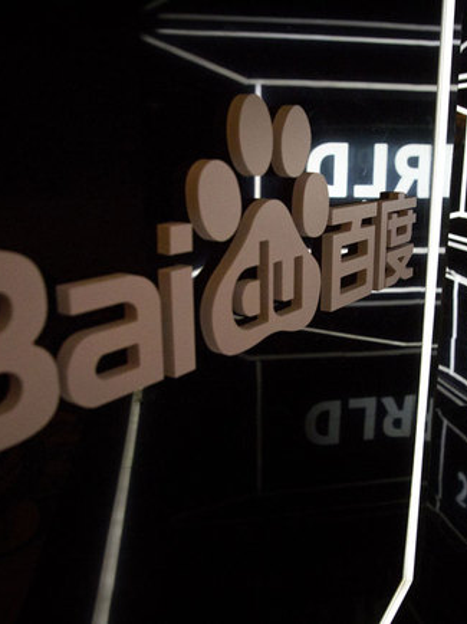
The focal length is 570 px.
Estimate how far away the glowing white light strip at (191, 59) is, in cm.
120.2
